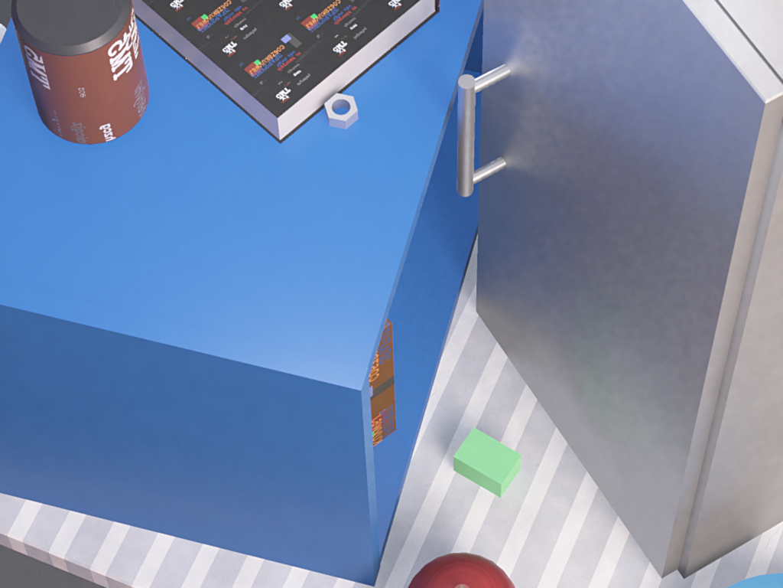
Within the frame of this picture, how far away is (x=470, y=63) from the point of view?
6.308ft

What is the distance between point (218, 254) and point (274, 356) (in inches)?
3.19

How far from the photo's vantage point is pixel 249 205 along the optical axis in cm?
151.7

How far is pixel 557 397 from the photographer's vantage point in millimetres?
1755

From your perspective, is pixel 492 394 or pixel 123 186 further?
pixel 492 394

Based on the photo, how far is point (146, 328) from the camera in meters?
1.476

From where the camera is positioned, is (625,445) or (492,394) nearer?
(625,445)

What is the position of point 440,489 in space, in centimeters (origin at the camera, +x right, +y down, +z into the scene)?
(3.6, 14.5, 177.5)

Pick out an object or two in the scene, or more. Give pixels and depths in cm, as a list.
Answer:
- can (83, 66): 145.8 cm

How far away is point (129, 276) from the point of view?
149.4 centimetres

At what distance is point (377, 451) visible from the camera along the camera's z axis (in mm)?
1773

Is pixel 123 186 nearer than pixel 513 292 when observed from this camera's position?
Yes

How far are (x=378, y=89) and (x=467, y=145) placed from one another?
7.0 cm

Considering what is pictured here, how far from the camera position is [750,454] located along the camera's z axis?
1.587 metres

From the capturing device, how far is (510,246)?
1.679 metres

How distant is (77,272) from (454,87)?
10.79 inches

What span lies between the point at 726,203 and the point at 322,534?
1.653ft

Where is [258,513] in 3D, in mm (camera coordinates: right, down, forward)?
(-94, 154, 1675)
